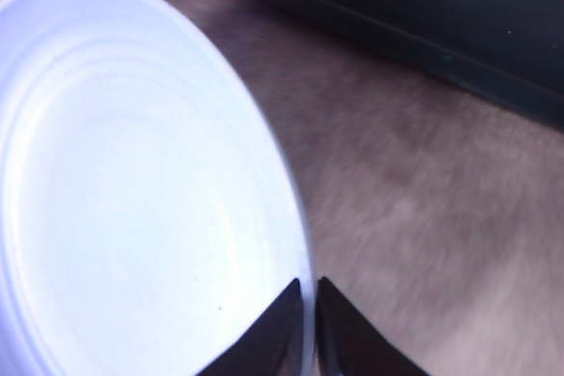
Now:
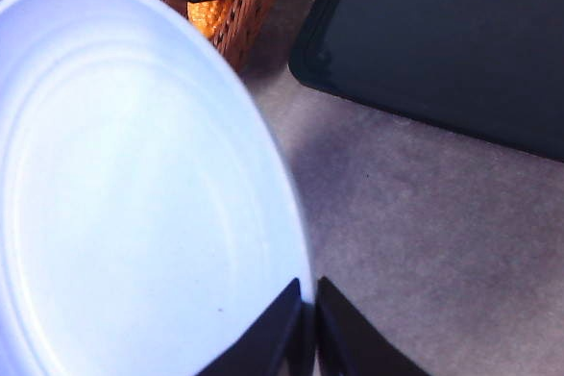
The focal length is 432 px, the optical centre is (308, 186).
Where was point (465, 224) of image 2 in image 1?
[498, 271]
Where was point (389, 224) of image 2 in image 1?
[376, 251]
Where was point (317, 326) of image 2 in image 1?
on the gripper
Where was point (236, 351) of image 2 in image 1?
on the gripper
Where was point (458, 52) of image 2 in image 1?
out of view
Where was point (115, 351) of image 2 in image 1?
out of view
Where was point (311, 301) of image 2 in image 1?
on the gripper
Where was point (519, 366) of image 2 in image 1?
out of view
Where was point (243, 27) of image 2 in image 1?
out of view
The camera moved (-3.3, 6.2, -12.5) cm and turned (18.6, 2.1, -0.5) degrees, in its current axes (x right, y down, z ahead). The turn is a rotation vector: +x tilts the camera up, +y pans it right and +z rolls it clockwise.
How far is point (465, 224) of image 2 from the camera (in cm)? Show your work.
In image 1: (498, 271)
Lens distortion: small
Without the rotation = (498, 271) rotated by (-18.6, -2.1, 0.5) degrees = (501, 432)
Parallax in y = 432 - 224 = 208 px
Pixels from centre = 432 - 186 = 246 px
Depth = (focal length * move down - pixels from centre * move ahead) / parallax = (432 * 6.2 - 246 * (-12.5)) / 208 = (2678.4 - (-3075)) / 208 = 5753.4 / 208 = 27.7 cm
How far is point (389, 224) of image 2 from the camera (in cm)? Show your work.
In image 1: (376, 251)
Lens distortion: small
Without the rotation = (376, 251) rotated by (-18.6, -2.1, 0.5) degrees = (365, 407)
Parallax in y = 407 - 224 = 183 px
Pixels from centre = 407 - 186 = 221 px
Depth = (focal length * move down - pixels from centre * move ahead) / parallax = (432 * 6.2 - 221 * (-12.5)) / 183 = (2678.4 - (-2762.5)) / 183 = 5440.9 / 183 = 29.7 cm
